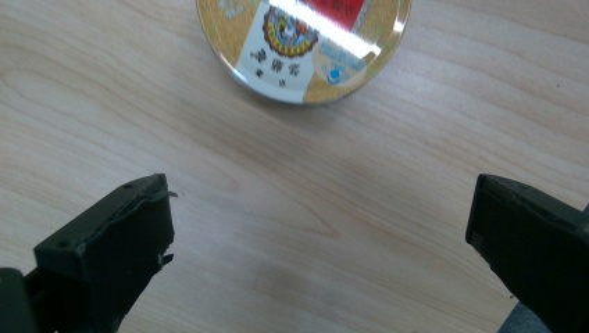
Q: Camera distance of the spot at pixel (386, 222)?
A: roughly 0.14 m
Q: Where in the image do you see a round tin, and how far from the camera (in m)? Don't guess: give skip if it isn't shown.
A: (303, 42), 0.10 m
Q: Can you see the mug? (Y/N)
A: N
